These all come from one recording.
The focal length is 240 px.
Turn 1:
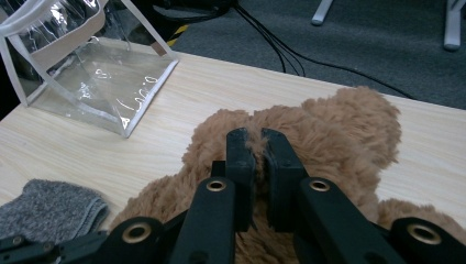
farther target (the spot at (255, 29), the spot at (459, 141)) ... The spot at (255, 29).
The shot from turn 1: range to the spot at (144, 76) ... 478mm.
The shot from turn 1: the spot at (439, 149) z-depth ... 347mm.
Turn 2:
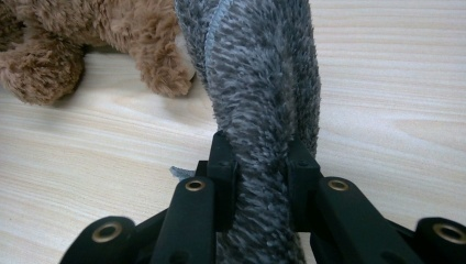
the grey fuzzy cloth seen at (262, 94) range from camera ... 81mm.
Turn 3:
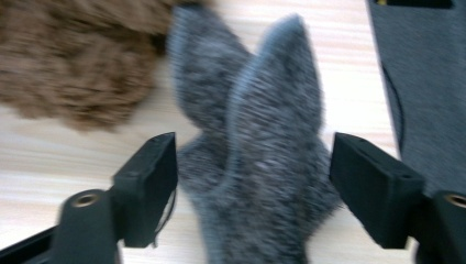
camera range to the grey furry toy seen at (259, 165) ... 104mm.
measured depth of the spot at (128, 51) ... 175mm.
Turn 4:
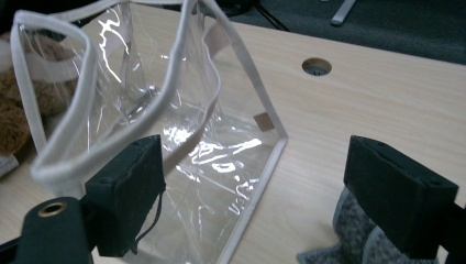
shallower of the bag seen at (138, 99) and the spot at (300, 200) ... The spot at (300, 200).
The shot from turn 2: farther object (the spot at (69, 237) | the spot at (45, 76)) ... The spot at (45, 76).
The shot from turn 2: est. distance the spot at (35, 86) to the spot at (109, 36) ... 85mm.
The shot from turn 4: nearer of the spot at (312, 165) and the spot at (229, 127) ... The spot at (312, 165).
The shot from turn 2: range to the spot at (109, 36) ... 234mm.
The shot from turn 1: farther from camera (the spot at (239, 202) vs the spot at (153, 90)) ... The spot at (153, 90).
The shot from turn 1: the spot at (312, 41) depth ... 1450mm.
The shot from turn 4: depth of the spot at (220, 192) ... 291mm.
